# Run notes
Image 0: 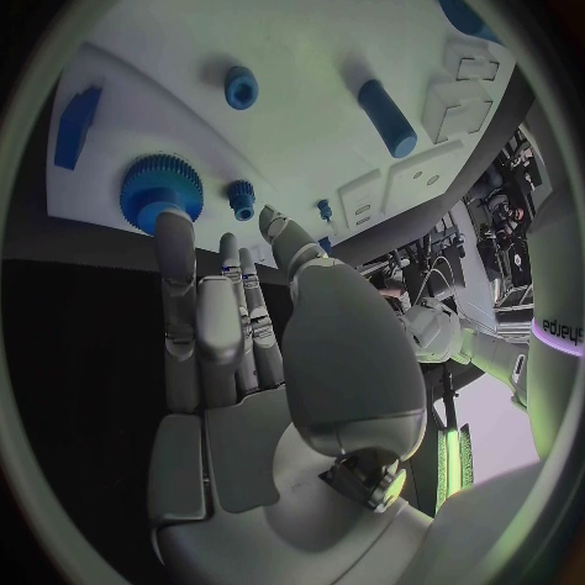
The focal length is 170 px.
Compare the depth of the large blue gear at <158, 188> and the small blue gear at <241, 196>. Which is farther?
That's the small blue gear.
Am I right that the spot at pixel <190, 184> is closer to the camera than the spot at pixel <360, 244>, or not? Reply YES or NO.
YES.
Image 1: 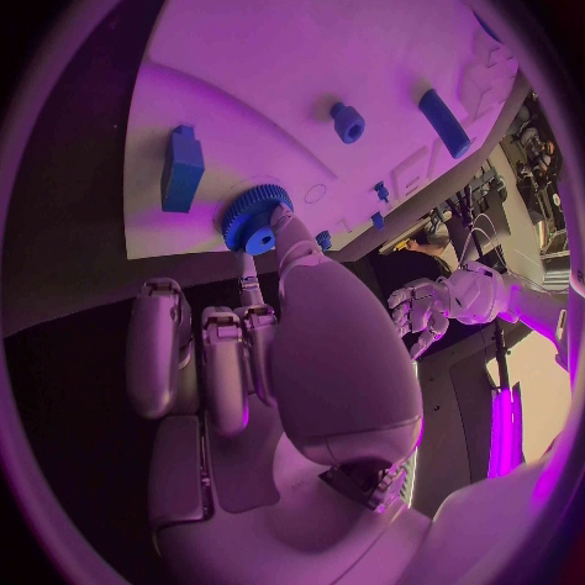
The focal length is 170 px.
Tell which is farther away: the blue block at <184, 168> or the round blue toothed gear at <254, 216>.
The round blue toothed gear sits farther back.
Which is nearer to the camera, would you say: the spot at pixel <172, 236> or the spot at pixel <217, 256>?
The spot at pixel <172, 236> sits closer.
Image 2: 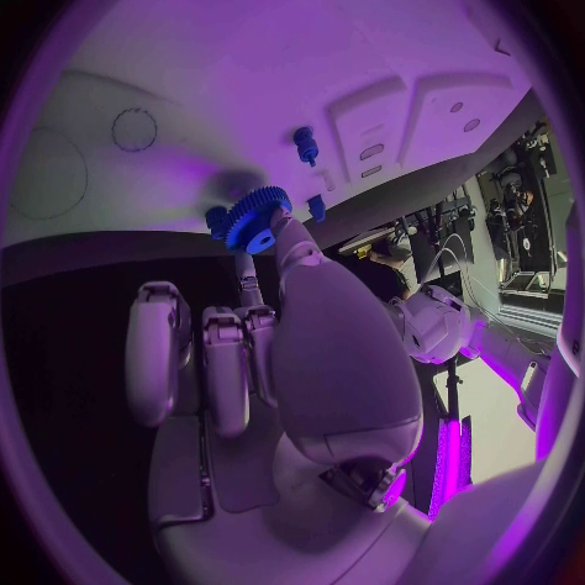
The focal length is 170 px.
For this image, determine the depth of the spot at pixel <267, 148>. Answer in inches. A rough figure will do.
About 4 in from the camera.
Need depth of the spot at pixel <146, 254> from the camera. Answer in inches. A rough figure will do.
6 in, roughly.
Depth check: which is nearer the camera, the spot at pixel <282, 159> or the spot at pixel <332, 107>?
The spot at pixel <332, 107> is in front.
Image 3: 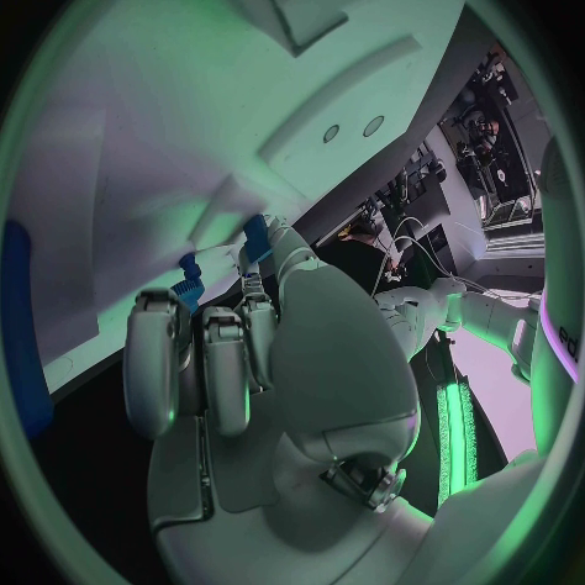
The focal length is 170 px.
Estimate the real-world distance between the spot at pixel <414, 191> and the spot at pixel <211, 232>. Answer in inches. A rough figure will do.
Roughly 61 in.
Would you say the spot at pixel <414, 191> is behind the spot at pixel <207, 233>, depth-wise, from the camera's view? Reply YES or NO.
YES.
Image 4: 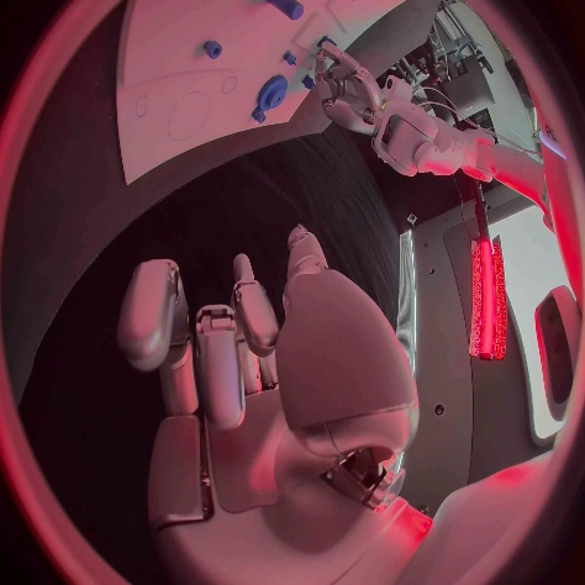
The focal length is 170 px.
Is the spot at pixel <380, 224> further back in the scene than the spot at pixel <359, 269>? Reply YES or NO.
YES.
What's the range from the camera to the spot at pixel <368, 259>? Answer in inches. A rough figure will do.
The depth is 54 in.
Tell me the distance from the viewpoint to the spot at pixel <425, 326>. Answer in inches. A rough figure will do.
Around 56 in.
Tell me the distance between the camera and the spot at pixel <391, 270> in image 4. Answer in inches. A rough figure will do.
It's 73 in away.
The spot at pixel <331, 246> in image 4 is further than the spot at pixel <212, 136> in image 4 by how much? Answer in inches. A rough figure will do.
About 31 in further away.
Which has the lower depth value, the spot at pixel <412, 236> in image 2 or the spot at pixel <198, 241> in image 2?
That would be the spot at pixel <198, 241> in image 2.
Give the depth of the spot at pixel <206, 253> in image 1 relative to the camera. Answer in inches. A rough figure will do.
The spot at pixel <206, 253> in image 1 sits about 6 in away.
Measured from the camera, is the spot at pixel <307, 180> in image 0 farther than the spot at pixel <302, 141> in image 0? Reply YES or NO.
YES.
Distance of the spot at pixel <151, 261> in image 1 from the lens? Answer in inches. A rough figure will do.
About 4 in from the camera.
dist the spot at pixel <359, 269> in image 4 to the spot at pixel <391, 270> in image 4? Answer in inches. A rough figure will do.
About 39 in.
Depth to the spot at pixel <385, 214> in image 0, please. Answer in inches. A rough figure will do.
It's 10 in away.
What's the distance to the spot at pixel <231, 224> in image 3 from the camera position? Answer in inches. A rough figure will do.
I'd estimate 4 in.
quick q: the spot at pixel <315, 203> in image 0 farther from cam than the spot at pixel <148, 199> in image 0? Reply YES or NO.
YES.
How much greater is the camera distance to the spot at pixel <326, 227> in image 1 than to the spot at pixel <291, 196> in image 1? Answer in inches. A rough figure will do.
4 in more distance.
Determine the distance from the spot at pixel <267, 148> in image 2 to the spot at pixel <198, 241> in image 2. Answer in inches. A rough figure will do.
Around 6 in, point to point.
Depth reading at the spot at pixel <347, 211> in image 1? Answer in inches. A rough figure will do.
Estimated at 8 in.
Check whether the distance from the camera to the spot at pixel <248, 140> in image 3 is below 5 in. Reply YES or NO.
YES.
